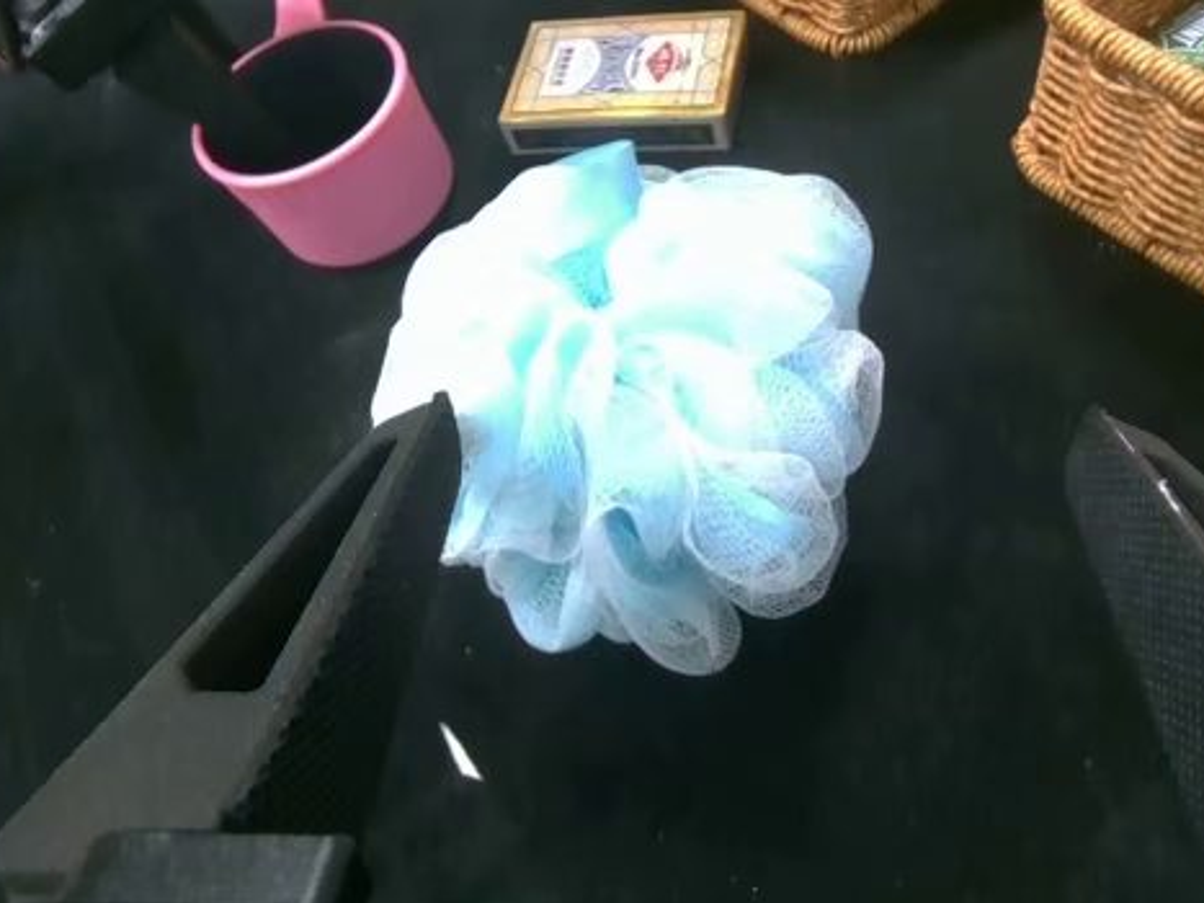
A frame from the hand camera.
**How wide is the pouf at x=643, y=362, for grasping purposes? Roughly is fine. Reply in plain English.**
The physical width of the pouf at x=643, y=362 comes out to 12 cm.

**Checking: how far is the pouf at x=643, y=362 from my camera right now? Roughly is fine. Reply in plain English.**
The camera sees the pouf at x=643, y=362 at a depth of 19 cm.

